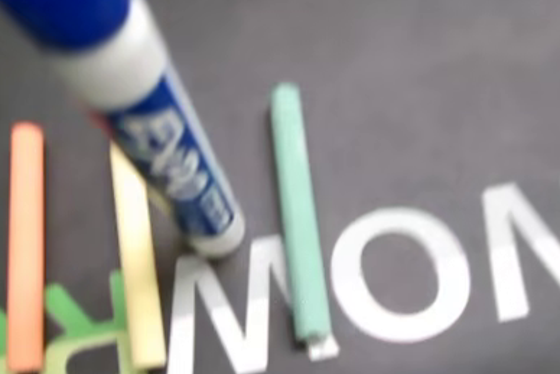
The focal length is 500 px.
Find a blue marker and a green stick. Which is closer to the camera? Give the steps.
Blue marker: at (162, 156), depth ≈ 9.3 cm
Green stick: at (296, 208), depth ≈ 14.5 cm
Compare the depths: 9.3 < 14.5
Closer to the camera: blue marker
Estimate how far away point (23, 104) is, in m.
0.178
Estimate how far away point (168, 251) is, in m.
0.155
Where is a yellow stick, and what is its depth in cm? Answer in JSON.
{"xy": [137, 259], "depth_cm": 14.7}
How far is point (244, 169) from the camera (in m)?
0.160
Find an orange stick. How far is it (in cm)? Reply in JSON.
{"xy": [25, 244], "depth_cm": 15.2}
